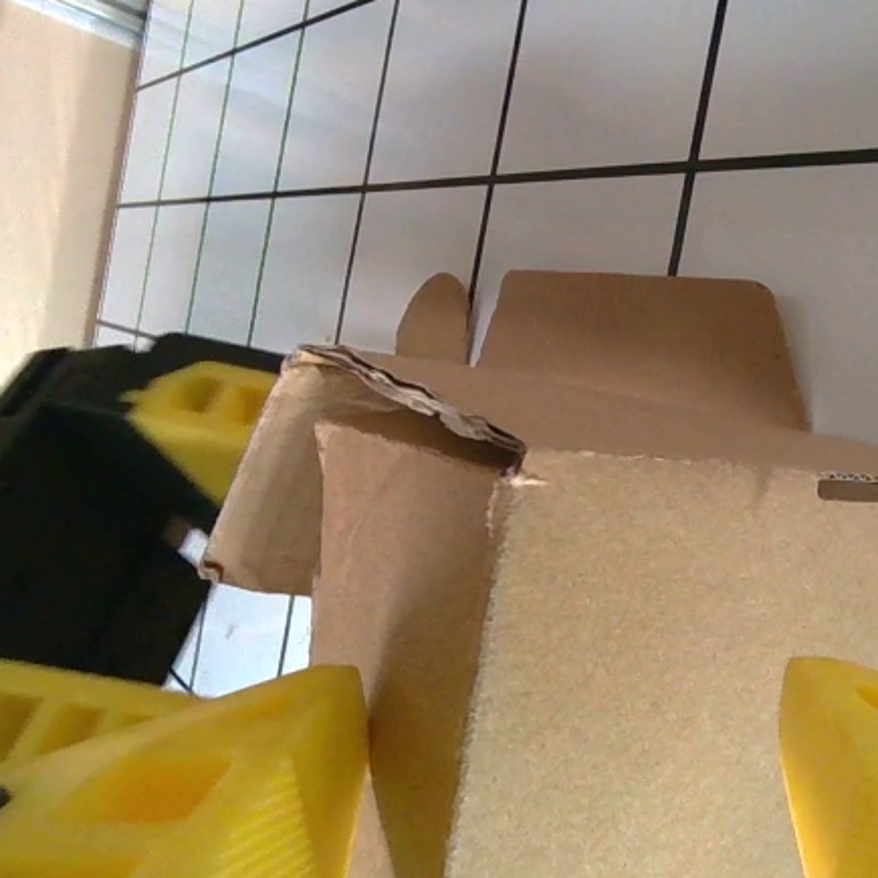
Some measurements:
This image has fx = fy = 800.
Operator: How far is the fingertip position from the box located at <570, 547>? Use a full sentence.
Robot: From the end effector fingertips to the box located at <570, 547> it is 2.4cm.
